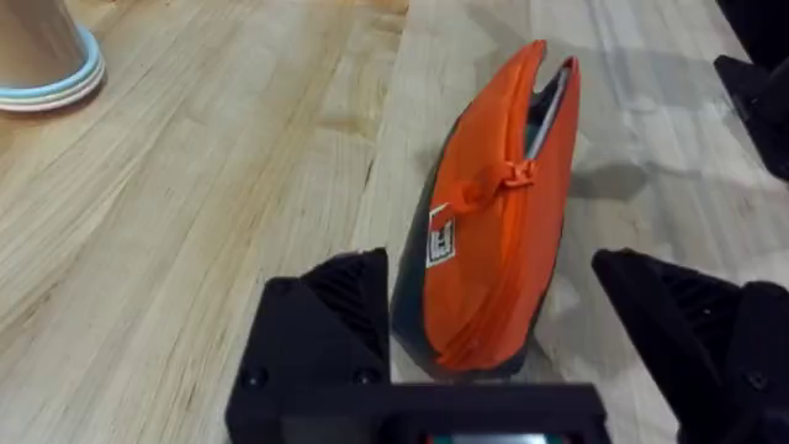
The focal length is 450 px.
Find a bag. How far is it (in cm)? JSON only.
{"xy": [477, 260], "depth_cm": 21.2}
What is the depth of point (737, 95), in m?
0.51
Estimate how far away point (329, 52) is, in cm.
38.3
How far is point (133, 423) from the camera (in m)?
0.20
